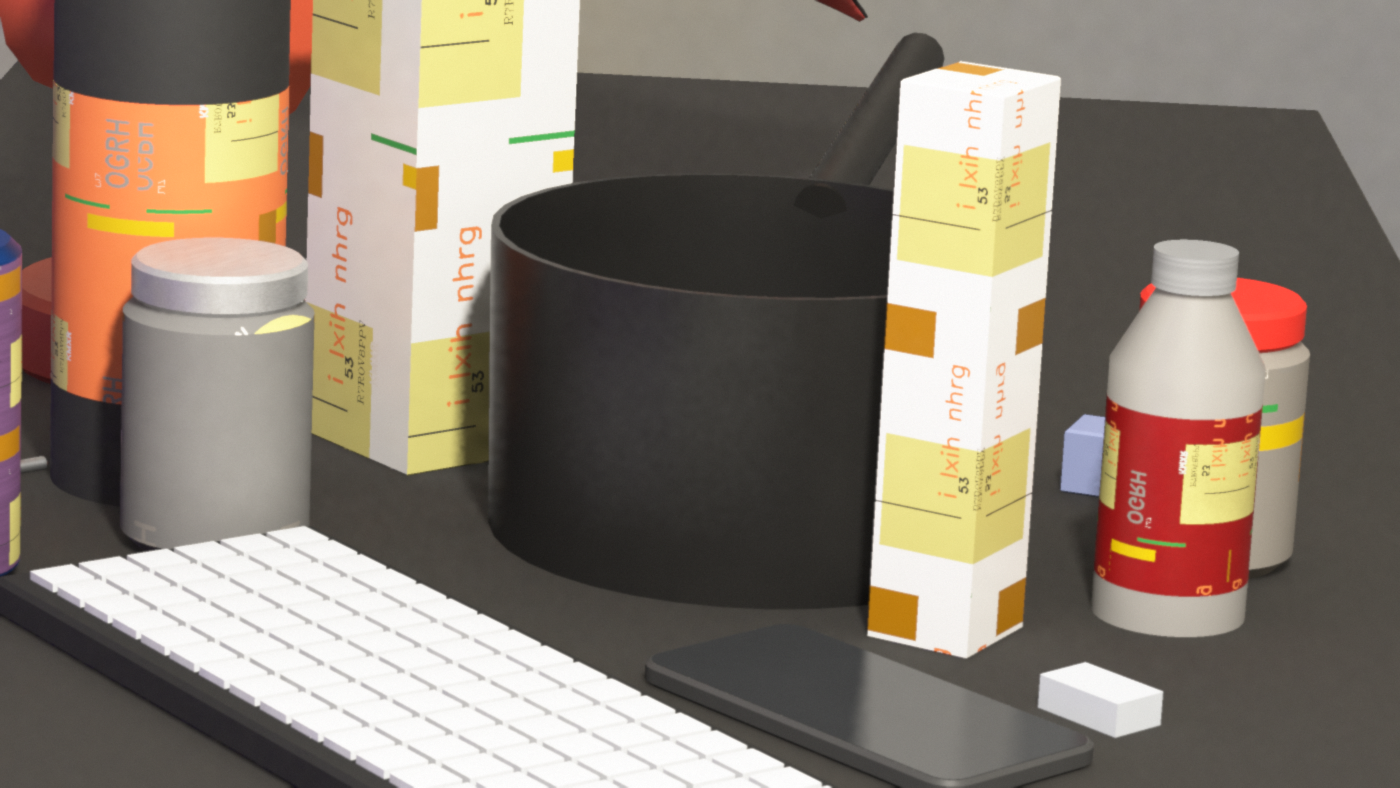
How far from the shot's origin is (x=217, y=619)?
1.496 meters

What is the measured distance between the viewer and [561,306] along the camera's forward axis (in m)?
1.584

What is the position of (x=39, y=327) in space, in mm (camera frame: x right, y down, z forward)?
(-271, -27, 1820)

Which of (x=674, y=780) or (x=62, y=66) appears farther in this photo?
(x=62, y=66)

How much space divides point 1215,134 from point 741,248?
733 millimetres

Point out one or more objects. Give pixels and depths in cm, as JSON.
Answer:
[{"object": "box", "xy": [962, 356], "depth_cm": 151.7}, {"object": "pot", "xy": [700, 386], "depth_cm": 156.3}]

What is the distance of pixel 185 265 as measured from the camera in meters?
1.589

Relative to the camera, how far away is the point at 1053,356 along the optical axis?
1.948 metres

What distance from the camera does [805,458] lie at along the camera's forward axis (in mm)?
1571

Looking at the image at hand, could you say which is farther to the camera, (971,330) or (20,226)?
(20,226)

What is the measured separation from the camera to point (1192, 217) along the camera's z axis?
2.226 m

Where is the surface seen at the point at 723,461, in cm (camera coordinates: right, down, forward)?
(0.8, 2.4, 157.0)

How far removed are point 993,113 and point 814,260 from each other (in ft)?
0.865

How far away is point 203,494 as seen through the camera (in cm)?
159.2

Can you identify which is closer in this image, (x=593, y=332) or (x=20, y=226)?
(x=593, y=332)

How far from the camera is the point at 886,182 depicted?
2.270m

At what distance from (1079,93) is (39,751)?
3845mm

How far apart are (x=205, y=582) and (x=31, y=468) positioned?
0.197 metres
